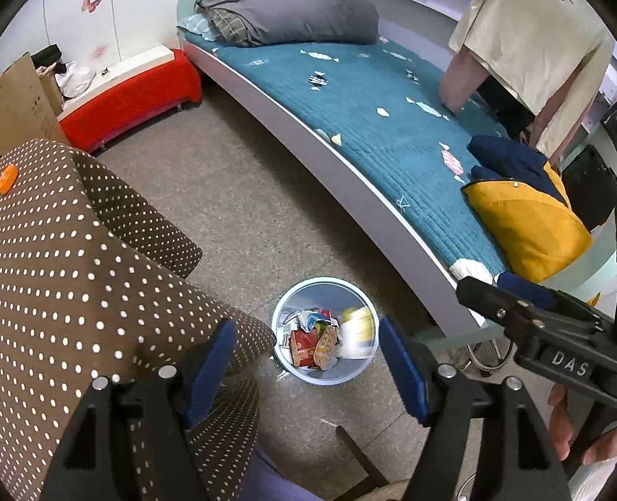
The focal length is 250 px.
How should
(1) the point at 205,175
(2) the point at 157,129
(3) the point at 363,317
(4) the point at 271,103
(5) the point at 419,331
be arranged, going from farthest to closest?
(2) the point at 157,129 → (1) the point at 205,175 → (5) the point at 419,331 → (4) the point at 271,103 → (3) the point at 363,317

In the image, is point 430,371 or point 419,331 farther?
point 419,331

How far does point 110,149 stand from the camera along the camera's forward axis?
38.72 inches

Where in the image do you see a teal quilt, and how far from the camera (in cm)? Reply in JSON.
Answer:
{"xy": [365, 119], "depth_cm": 62.0}

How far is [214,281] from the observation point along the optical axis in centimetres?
79.6

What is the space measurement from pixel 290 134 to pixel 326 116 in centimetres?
13.1

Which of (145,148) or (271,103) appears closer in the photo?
(271,103)

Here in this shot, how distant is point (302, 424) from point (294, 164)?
1.01 meters

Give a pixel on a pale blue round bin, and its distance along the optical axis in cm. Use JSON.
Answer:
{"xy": [296, 371], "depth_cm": 47.2}

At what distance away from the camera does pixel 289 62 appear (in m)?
0.75

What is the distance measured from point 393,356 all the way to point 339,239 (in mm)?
853

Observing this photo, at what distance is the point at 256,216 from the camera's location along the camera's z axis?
927 millimetres

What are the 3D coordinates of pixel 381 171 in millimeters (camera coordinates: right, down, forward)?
(163, -177, 529)

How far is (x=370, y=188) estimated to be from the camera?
54.0 cm

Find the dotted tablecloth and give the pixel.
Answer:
(59, 249)

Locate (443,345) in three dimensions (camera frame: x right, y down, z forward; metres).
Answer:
(0.358, 0.249, 0.560)

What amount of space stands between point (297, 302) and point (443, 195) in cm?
46.2

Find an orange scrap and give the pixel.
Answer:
[6, 179]

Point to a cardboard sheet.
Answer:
[9, 106]

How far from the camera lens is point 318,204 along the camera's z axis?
39.11 inches

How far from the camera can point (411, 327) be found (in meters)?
0.83

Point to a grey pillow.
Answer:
[296, 16]

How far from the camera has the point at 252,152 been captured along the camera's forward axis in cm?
106.9
